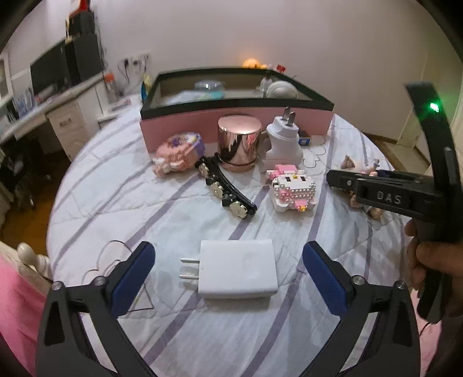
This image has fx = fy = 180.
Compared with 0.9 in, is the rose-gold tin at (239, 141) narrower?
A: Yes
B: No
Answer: B
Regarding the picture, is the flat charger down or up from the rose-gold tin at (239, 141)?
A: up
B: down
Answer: B
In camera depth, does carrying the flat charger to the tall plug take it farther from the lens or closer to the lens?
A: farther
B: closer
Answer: A
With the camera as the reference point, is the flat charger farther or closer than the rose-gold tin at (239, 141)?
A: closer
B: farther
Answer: A
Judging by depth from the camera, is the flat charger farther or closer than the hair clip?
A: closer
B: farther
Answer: A
